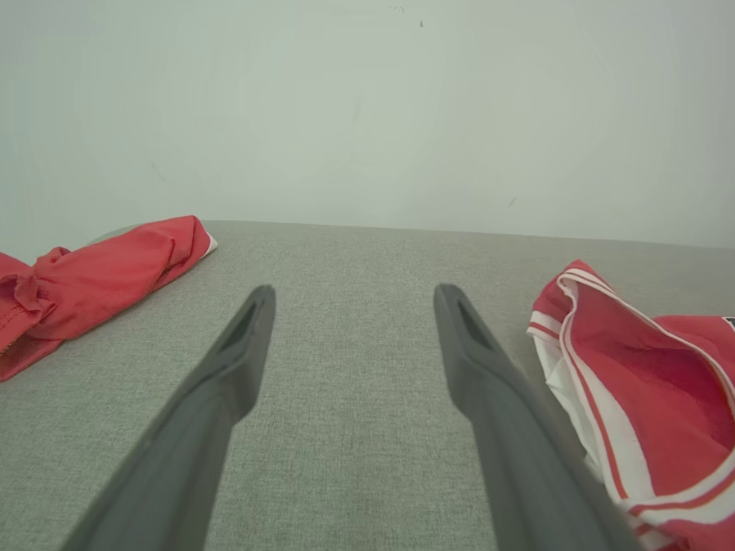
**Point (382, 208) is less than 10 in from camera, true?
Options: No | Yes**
No

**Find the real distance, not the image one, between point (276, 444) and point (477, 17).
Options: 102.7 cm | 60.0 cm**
60.0 cm

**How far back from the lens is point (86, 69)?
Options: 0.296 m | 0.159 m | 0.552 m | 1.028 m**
0.552 m

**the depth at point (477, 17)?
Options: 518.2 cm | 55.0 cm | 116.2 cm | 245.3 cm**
55.0 cm

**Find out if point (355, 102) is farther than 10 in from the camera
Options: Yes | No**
Yes

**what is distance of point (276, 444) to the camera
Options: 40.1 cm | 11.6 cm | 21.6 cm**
21.6 cm

